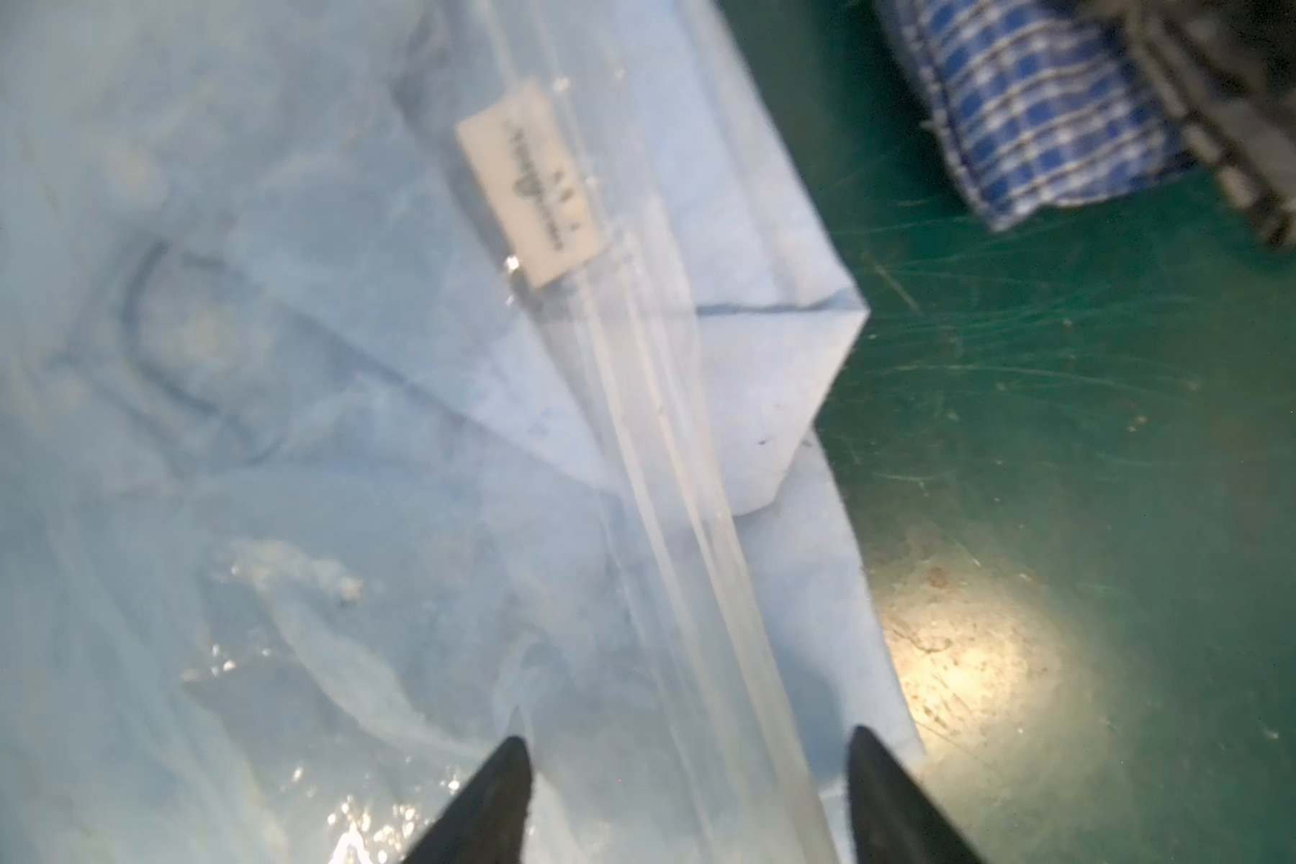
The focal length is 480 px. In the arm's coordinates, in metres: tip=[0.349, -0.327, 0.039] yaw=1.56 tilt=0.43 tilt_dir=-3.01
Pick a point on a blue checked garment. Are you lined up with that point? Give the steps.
Blue checked garment: at (1053, 124)
Going straight down, the gripper lands at: (693, 658)
Error right in the image ≈ 0.062 m
Error up in the image ≈ 0.099 m
Image right, in the arm's axes = (cos(yaw), sin(yaw)) = (cos(1.56), sin(1.56)) = (0.011, 1.000)
Image up, in the arm's axes = (-sin(yaw), cos(yaw)) = (-1.000, 0.011)
Move = error right × image right + error up × image up = 0.062 × (0.011, 1.000) + 0.099 × (-1.000, 0.011) = (-0.098, 0.063) m
Goal = tip + move = (0.349, -0.327) + (-0.098, 0.063) = (0.251, -0.264) m
Distance to move = √((-0.098)² + 0.063²) = 0.117 m
Lined up (within 0.02 m)? 0.117 ≥ 0.02, so no
